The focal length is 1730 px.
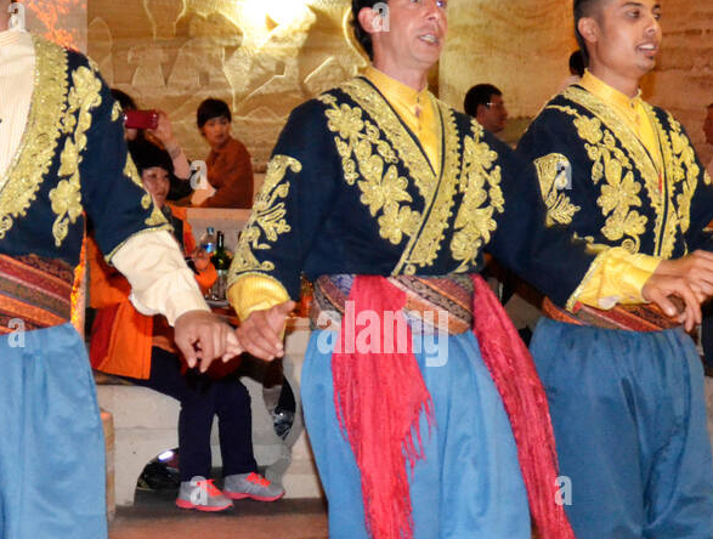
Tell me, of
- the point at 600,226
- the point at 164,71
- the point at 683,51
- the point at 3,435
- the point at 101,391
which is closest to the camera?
the point at 3,435

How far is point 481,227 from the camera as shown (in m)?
3.61

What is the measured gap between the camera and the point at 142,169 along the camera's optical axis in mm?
7402

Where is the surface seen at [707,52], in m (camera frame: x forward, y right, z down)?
(11.34, 2.28, -1.41)

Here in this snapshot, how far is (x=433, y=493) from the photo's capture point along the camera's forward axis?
11.4 feet

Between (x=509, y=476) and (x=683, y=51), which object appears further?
(x=683, y=51)

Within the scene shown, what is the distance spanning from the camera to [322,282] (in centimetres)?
357

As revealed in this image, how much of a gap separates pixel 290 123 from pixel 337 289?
0.35m

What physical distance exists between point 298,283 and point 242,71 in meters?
11.0

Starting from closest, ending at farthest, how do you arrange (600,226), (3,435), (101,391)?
(3,435)
(600,226)
(101,391)

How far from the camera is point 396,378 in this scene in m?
3.45

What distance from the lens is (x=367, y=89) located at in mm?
3627

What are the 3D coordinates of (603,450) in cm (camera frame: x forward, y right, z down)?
(372, 53, 39)

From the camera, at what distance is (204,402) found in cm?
739

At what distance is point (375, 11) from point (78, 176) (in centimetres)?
76

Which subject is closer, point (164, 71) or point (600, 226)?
point (600, 226)

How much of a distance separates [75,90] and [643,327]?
1333mm

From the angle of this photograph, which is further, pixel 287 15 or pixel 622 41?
pixel 287 15

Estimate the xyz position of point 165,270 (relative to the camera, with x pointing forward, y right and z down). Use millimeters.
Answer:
(3287, -361, 2)

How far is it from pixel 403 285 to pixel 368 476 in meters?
0.40

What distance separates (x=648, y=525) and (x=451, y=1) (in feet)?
36.2

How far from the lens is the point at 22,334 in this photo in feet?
10.5

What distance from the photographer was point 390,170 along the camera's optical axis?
3520 mm
